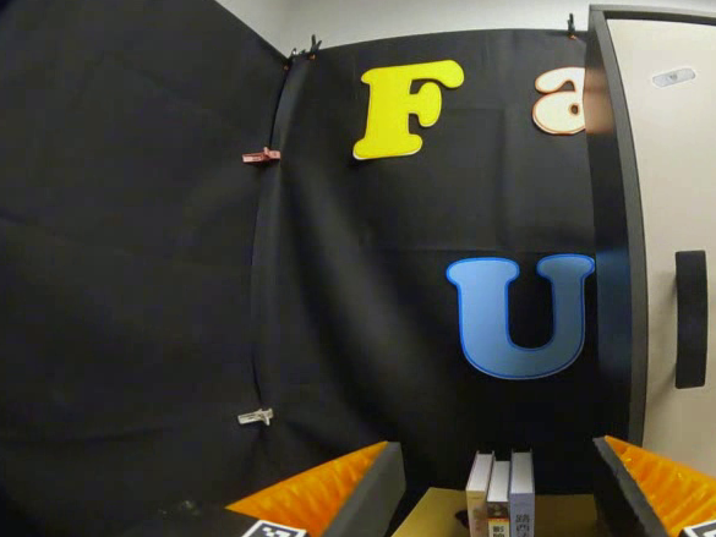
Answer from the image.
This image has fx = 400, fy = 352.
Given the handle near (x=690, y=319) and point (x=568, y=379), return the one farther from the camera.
point (x=568, y=379)

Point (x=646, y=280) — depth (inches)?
11.7in

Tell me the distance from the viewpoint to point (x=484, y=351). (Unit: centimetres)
79.7cm

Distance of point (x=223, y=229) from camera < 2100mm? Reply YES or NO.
YES

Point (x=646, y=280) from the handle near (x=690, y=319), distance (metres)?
0.064m

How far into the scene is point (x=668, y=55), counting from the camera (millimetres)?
281mm

